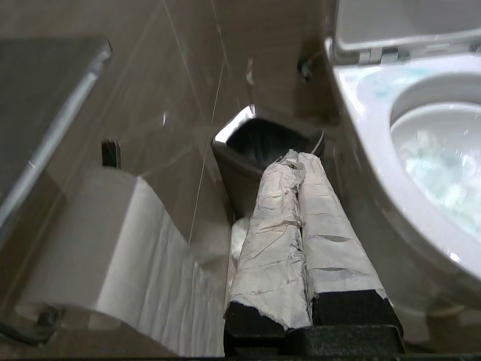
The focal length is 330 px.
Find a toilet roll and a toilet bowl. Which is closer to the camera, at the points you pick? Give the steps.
Toilet roll: pixel (117, 272), depth ≈ 20.9 cm
Toilet bowl: pixel (455, 86), depth ≈ 59.6 cm
Depths: 20.9 < 59.6
Answer: toilet roll
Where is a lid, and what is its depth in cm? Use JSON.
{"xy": [398, 24], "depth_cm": 56.3}
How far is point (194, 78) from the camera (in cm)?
68.9
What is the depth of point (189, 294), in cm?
33.0
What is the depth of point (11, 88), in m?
0.163
